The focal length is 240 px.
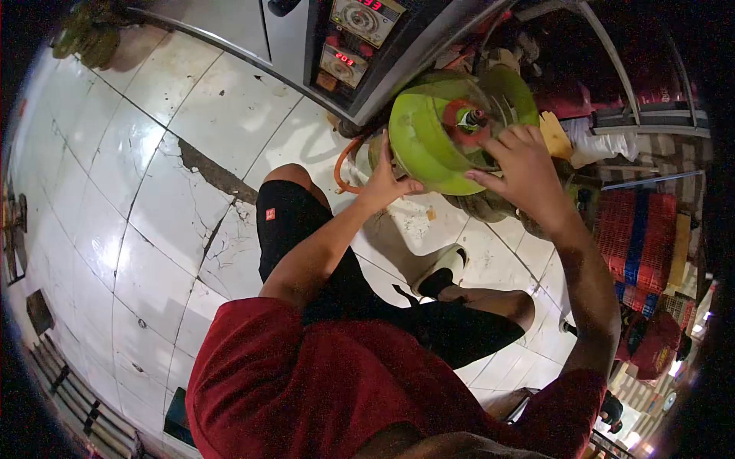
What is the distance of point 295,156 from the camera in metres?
0.72

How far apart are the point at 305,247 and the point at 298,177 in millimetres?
170

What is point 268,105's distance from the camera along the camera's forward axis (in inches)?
26.72

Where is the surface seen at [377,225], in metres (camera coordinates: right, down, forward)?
(0.057, 0.005, 0.824)

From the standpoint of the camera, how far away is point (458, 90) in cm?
33.9

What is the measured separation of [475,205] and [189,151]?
1022 millimetres

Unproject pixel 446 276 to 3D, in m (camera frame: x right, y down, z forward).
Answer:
(0.327, 0.202, 0.850)

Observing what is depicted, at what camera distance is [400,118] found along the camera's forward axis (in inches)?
14.85

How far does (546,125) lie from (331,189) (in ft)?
3.43

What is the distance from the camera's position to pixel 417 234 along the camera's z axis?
2.845ft

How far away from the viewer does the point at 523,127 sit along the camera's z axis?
256mm

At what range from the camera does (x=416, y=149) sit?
38.3cm

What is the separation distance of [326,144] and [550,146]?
1058mm

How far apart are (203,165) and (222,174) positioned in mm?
89

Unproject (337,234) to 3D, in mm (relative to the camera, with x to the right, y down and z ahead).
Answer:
(-43, 20, 434)

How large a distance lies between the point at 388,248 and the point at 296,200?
0.46m

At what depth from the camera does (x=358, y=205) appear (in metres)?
0.46

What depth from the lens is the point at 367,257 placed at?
824mm
